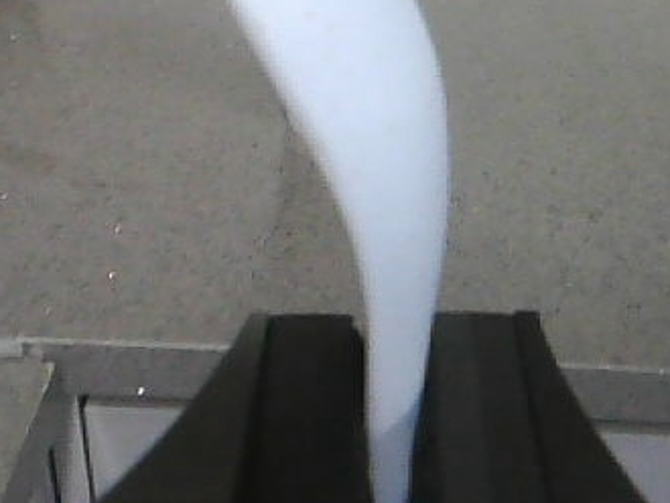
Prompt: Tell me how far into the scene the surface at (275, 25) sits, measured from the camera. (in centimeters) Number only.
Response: 9.5

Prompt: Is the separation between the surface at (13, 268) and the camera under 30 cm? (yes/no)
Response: no

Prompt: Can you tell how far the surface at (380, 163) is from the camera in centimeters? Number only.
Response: 10.2

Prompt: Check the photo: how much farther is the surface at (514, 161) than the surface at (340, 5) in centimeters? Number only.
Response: 60.3

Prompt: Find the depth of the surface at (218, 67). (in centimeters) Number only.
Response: 78.2

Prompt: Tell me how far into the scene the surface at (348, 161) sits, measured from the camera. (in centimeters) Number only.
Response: 10.1

